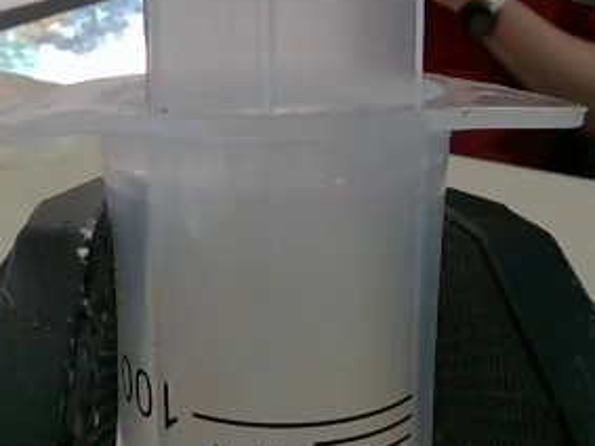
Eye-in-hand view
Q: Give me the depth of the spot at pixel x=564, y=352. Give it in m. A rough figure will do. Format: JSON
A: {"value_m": 0.07}
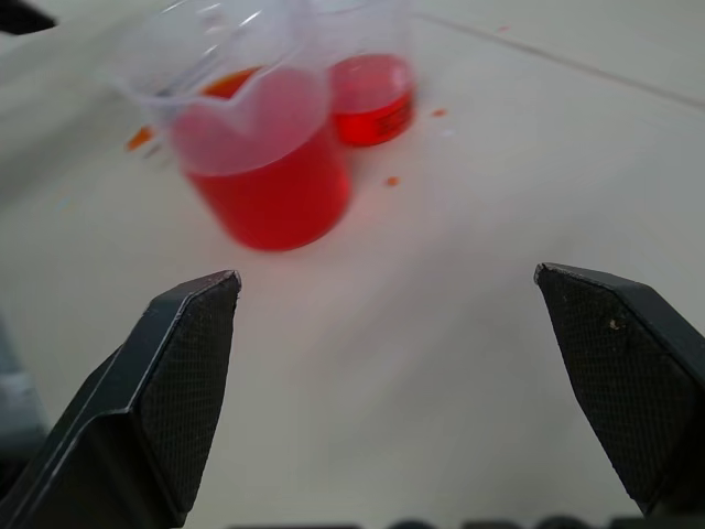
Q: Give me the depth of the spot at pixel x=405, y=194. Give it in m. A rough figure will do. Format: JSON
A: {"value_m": 0.25}
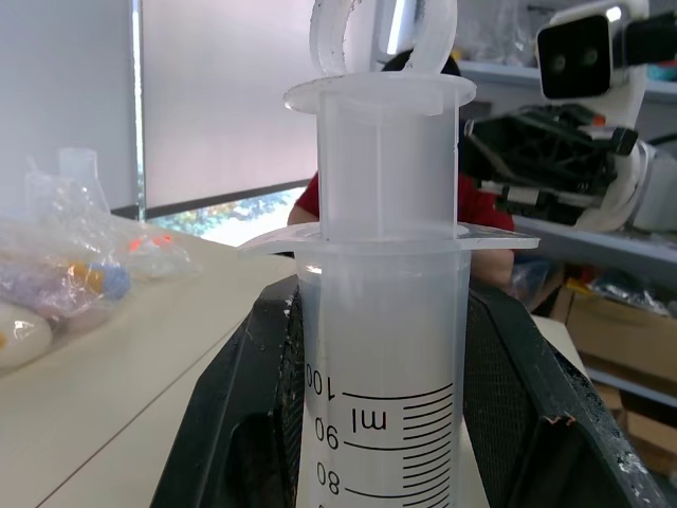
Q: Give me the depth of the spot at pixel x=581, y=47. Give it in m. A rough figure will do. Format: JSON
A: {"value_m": 0.22}
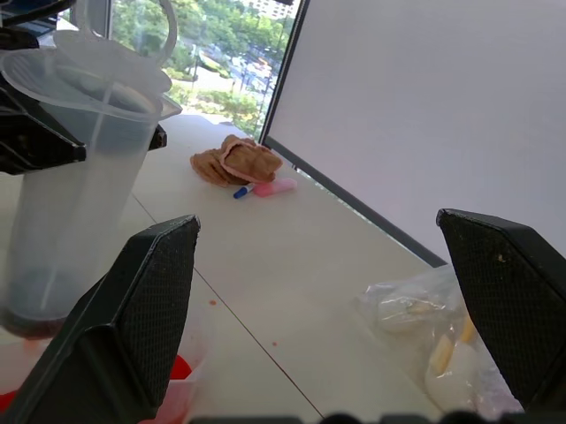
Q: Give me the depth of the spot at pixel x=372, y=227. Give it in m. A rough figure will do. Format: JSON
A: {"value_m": 0.70}
